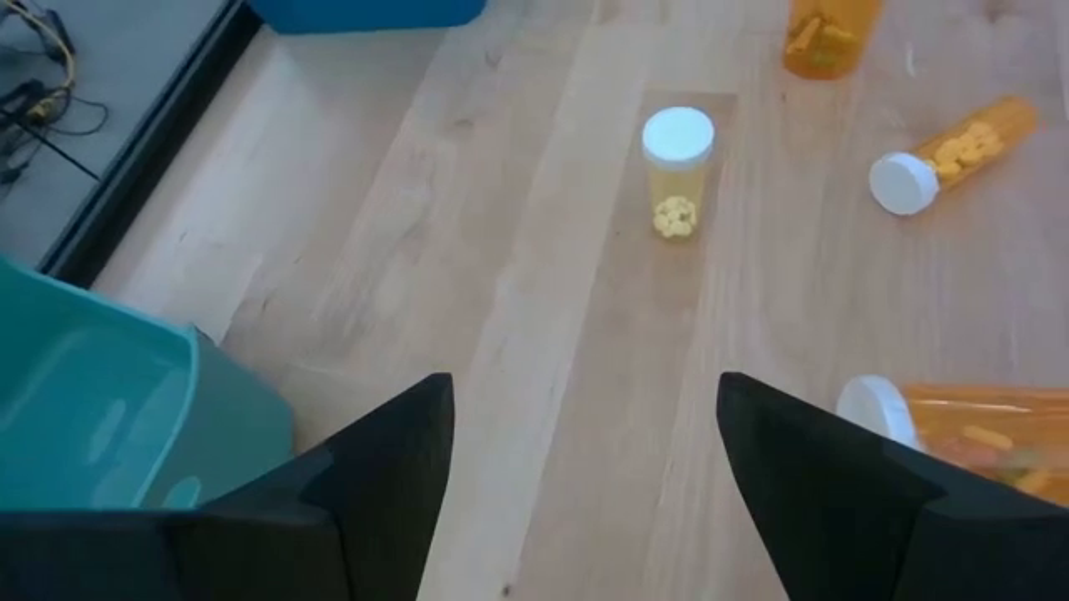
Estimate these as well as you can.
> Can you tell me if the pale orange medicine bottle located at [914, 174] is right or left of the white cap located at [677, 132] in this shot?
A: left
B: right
B
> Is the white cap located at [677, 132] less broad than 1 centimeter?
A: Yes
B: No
B
